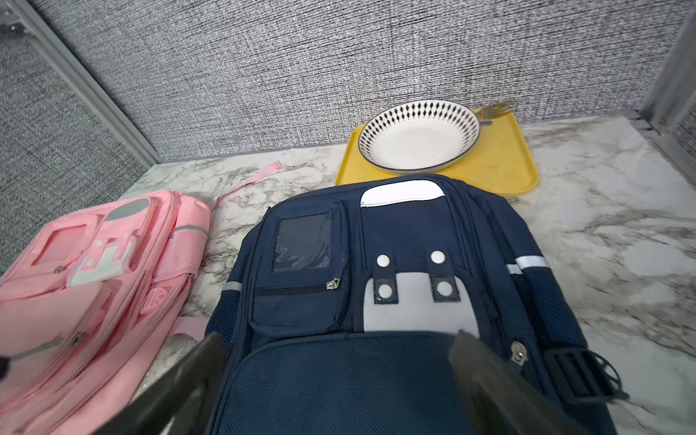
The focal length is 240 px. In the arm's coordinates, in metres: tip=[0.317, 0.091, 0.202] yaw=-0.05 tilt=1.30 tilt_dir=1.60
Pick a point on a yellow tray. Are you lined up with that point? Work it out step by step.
Yellow tray: at (501, 165)
Where the gripper would land if lowered vertically: (389, 423)
Offset right in the picture ≈ 0.210 m
Offset up in the picture ≈ 0.290 m
Picture right, in the arm's axes = (cos(yaw), sin(yaw)) = (cos(-0.05), sin(-0.05)) = (0.999, -0.050)
Picture up, in the arm's axes = (-sin(yaw), cos(yaw)) = (0.050, 0.999)
Move = offset right * picture right + offset up * picture up = 0.210 * (0.999, -0.050) + 0.290 * (0.050, 0.999) = (0.224, 0.279) m
Goal = tip + move = (0.317, 0.091) + (0.224, 0.279) = (0.541, 0.370) m
Distance to move = sqrt(0.224^2 + 0.279^2) = 0.358 m
Lined up (within 0.02 m)? 0.358 >= 0.02, so no
